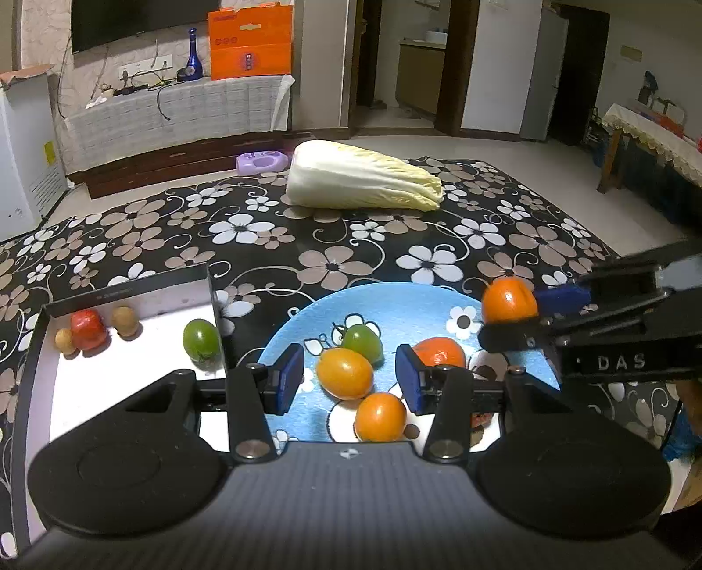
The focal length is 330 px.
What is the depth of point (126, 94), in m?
1.30
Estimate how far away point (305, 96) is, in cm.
184.5
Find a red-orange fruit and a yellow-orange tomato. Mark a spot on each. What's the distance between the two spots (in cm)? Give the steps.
Red-orange fruit: at (439, 351), depth: about 19.8 cm
Yellow-orange tomato: at (344, 373), depth: about 19.5 cm
Difference in the image plane: about 6.1 cm
Depth difference = 19.8 - 19.5 = 0.3 cm
Distance = sqrt(difference in the image plane^2 + depth difference^2) = sqrt(6.1^2 + 0.3^2) = 6.1 cm
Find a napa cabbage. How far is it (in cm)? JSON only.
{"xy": [360, 176], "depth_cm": 37.4}
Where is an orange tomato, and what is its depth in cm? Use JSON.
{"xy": [380, 417], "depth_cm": 17.1}
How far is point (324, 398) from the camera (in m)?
0.21
